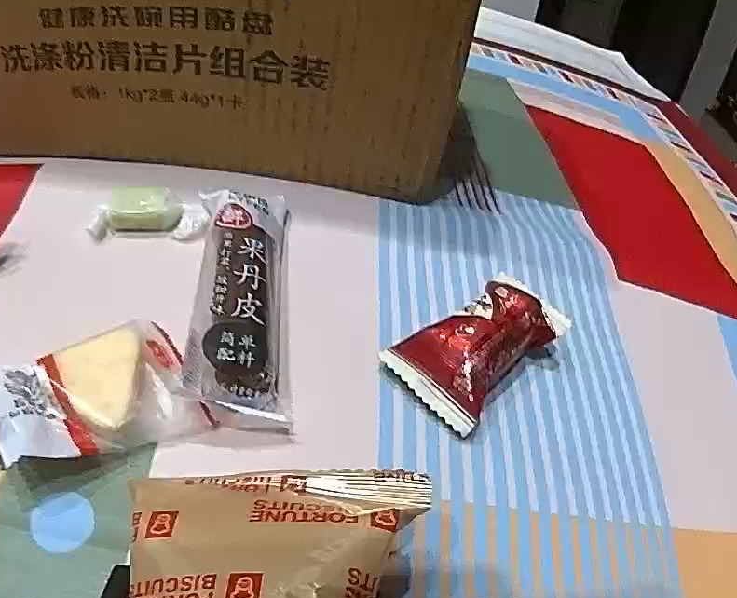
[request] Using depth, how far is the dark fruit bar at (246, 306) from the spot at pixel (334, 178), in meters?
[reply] 0.093 meters.
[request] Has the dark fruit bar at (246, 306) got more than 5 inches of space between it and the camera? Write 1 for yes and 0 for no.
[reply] 1
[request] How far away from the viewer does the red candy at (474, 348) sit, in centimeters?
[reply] 16.7 centimeters.
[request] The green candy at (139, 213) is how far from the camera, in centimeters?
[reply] 19.9 centimeters.
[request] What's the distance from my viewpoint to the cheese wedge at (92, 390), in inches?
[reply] 5.4 inches.
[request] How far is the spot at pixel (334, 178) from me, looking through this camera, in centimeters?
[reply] 23.7 centimeters.
